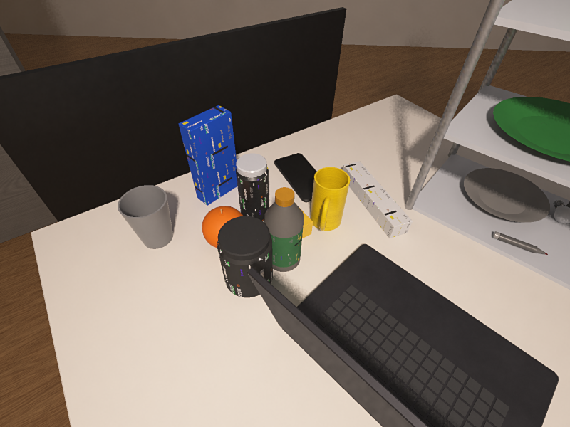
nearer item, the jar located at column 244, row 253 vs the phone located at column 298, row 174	the jar
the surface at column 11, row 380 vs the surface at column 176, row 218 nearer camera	the surface at column 176, row 218
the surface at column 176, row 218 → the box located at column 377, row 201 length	42 centimeters
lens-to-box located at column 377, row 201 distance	67 centimeters
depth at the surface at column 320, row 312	52 centimeters
